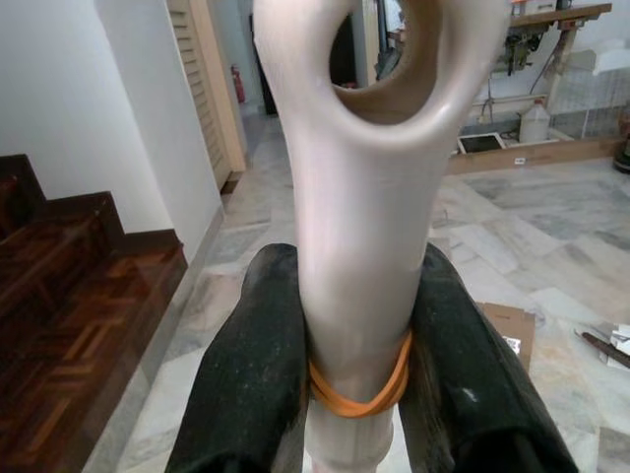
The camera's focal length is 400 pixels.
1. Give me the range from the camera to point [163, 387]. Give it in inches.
Its depth is about 42.4in.
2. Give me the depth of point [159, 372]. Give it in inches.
The depth is 44.3in.
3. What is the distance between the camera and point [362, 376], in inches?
2.8in or so.
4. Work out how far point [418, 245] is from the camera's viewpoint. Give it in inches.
About 2.5in from the camera.
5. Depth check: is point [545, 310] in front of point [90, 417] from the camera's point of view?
No
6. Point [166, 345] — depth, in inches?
I'd estimate 47.4in.
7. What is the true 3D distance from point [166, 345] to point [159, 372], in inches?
It's about 3.8in.
